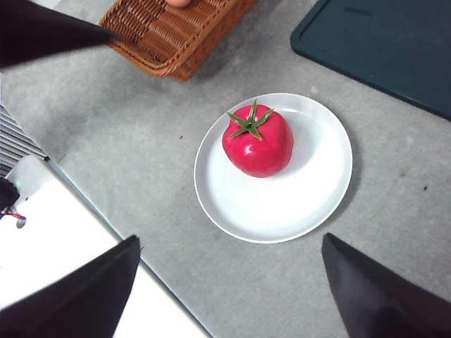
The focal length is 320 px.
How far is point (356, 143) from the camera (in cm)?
36.0
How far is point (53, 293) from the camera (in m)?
0.081
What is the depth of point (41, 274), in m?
0.441
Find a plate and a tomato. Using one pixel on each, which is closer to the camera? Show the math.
Plate: pixel (275, 209), depth ≈ 36.1 cm
Tomato: pixel (257, 137), depth ≈ 32.3 cm
Depths: 32.3 < 36.1
Answer: tomato
